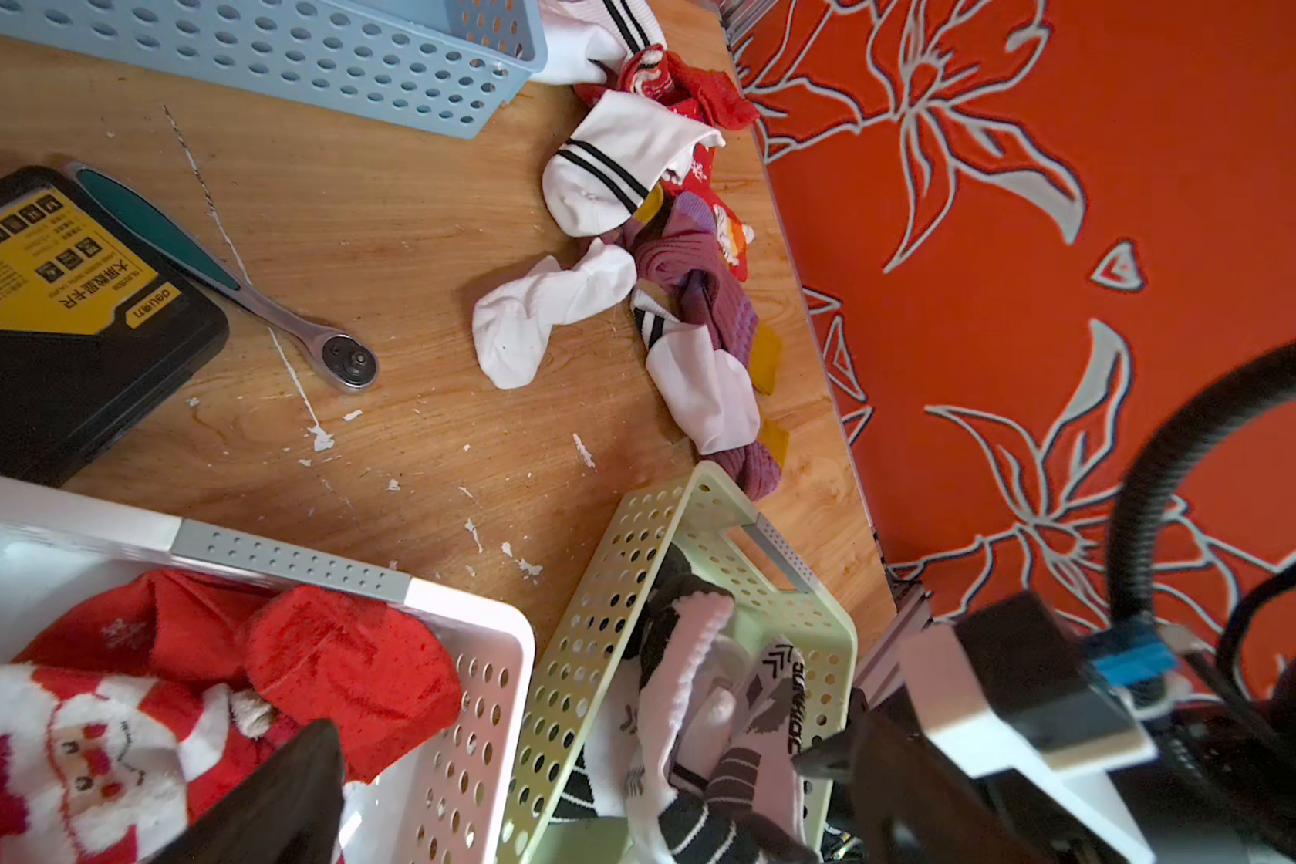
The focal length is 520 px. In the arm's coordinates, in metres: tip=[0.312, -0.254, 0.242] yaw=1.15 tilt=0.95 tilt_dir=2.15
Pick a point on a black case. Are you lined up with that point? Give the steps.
Black case: pixel (5, 337)
Where the gripper would land if lowered straight down: (369, 667)
Gap right in the image ≈ -0.135 m
Gap up in the image ≈ 0.114 m
Image right, in the arm's axes = (cos(yaw), sin(yaw)) = (cos(1.15), sin(1.15)) = (0.408, 0.913)
Image up, in the arm's axes = (-sin(yaw), cos(yaw)) = (-0.913, 0.408)
Move = gap right × image right + gap up × image up = -0.135 × (0.408, 0.913) + 0.114 × (-0.913, 0.408) = (-0.159, -0.077) m
Target = tip + move = (0.312, -0.254) + (-0.159, -0.077) = (0.153, -0.331) m
Distance to move = √((-0.159)² + (-0.077)²) = 0.177 m
Lined up (within 0.02 m)? 0.177 ≥ 0.02, so no
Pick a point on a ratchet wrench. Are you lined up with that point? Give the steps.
Ratchet wrench: pixel (254, 302)
Where the gripper would land if lowered straight down: (369, 667)
Gap right in the image ≈ -0.061 m
Gap up in the image ≈ 0.162 m
Image right, in the arm's axes = (cos(yaw), sin(yaw)) = (cos(1.15), sin(1.15)) = (0.408, 0.913)
Image up, in the arm's axes = (-sin(yaw), cos(yaw)) = (-0.913, 0.408)
Move = gap right × image right + gap up × image up = -0.061 × (0.408, 0.913) + 0.162 × (-0.913, 0.408) = (-0.173, 0.010) m
Target = tip + move = (0.312, -0.254) + (-0.173, 0.010) = (0.139, -0.244) m
Distance to move = √((-0.173)² + 0.010²) = 0.173 m
Lined up (within 0.02 m)? 0.173 ≥ 0.02, so no
